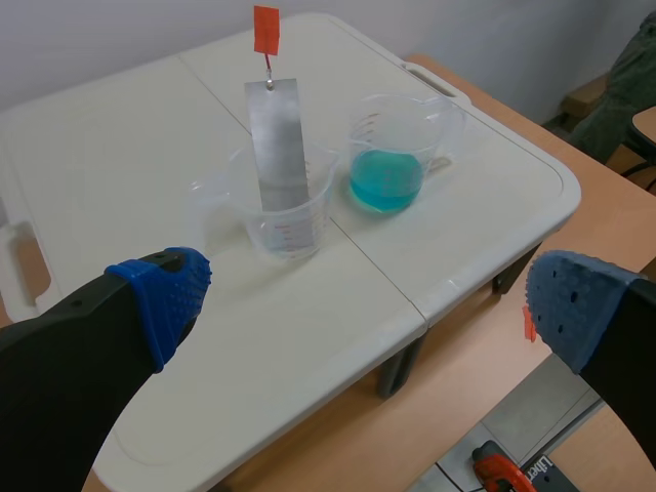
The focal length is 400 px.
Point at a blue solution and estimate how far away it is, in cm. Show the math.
Location: (385, 178)
Endpoints: (351, 177), (420, 186)
Apparent span = sqrt((420 - 351)**2 + (186 - 177)**2) = 70 px
Real span ~ 7.2 cm
Depth = focal length * real span / apparent span = 400 * 7.2 / 70 = 41.1 cm
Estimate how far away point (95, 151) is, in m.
0.47
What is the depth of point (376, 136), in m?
0.44
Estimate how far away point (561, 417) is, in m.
1.20
